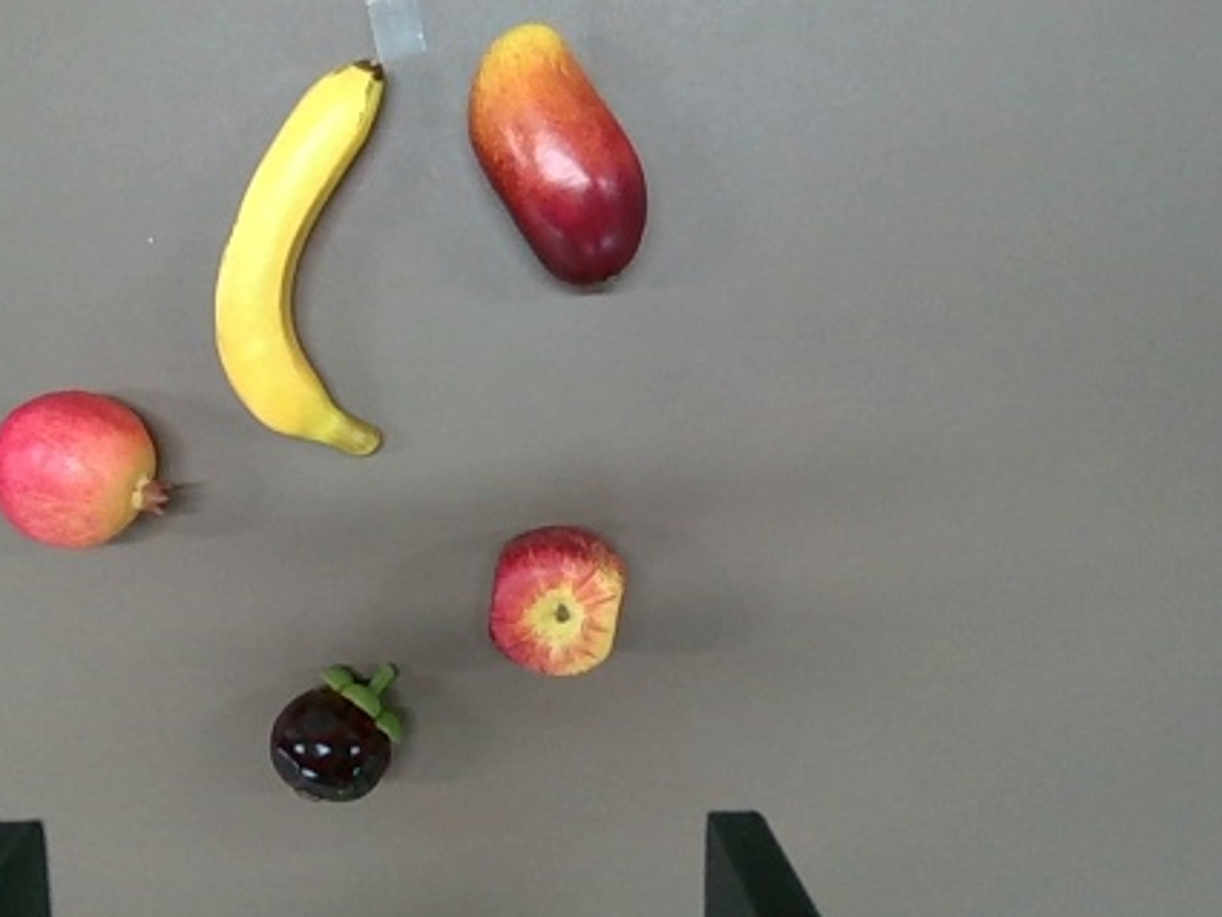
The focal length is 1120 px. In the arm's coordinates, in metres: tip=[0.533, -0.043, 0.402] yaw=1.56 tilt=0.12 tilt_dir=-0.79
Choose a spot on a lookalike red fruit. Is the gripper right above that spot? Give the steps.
Lookalike red fruit: at (76, 467)
Going straight down, the gripper lands at: (501, 405)
Gap right in the picture ≈ -0.197 m
Gap up in the picture ≈ -0.017 m
Picture right, in the arm's axes = (cos(yaw), sin(yaw)) = (cos(1.56), sin(1.56)) = (0.011, 1.000)
Picture up, in the arm's axes = (-sin(yaw), cos(yaw)) = (-1.000, 0.011)
Move = gap right · picture right + gap up · picture up = -0.197 · (0.011, 1.000) + (-0.017) · (-1.000, 0.011) = (0.015, -0.197) m
New position = tip + move = (0.533, -0.043) + (0.015, -0.197) = (0.548, -0.240) m
Distance to move = √(0.015² + (-0.197)²) = 0.198 m
Lined up (within 0.02 m)? 0.198 ≥ 0.02, so no
